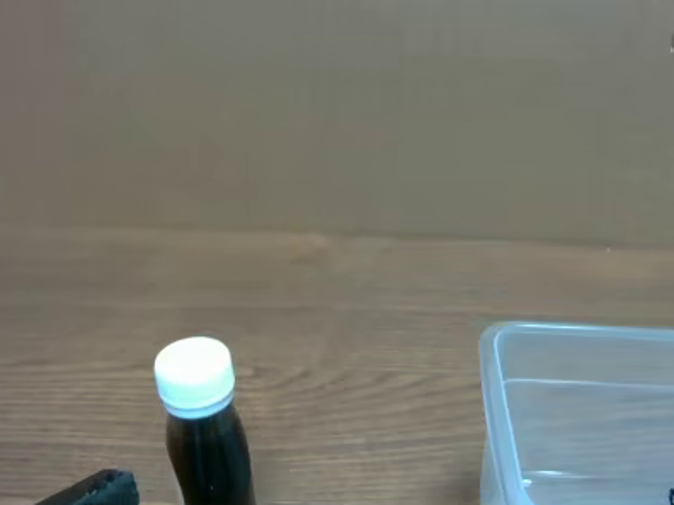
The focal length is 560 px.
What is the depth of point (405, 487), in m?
0.312
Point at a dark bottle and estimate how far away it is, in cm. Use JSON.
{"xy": [196, 380], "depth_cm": 21.4}
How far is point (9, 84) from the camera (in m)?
0.547
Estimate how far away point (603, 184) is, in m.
0.605
